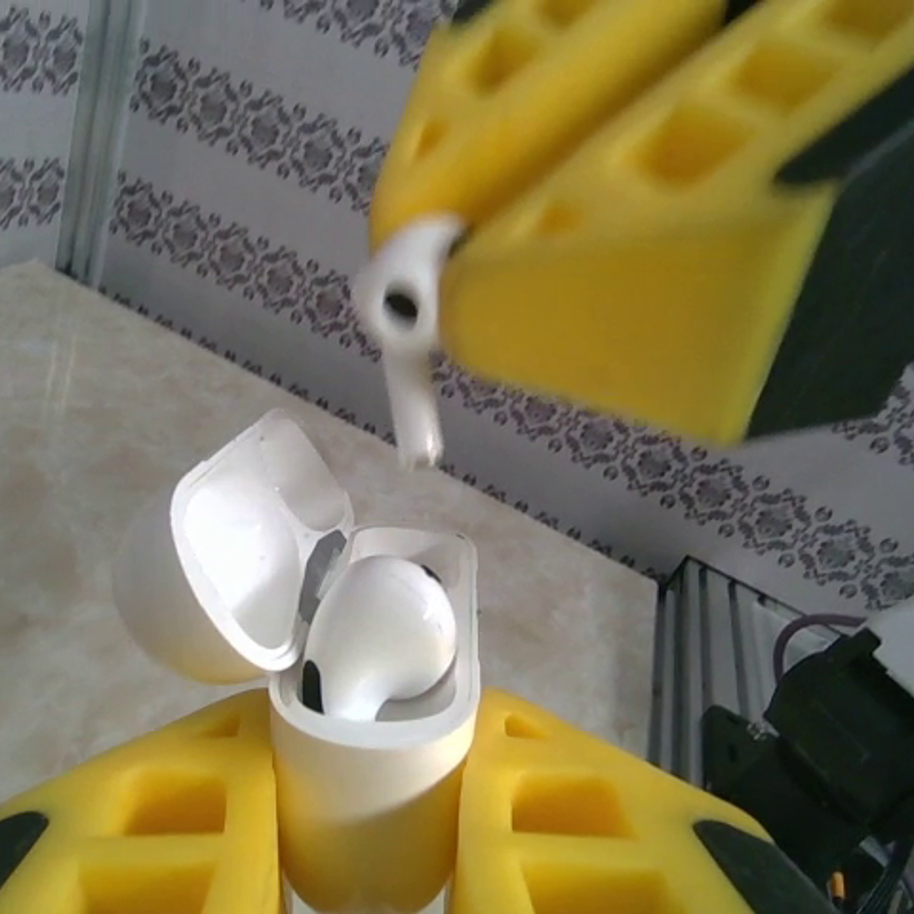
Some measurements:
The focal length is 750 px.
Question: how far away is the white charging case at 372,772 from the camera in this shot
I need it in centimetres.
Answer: 6.8

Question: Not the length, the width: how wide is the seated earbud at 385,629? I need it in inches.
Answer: 0.6

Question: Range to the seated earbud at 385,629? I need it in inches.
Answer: 2.9

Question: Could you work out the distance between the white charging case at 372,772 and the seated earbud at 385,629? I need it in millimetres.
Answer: 13

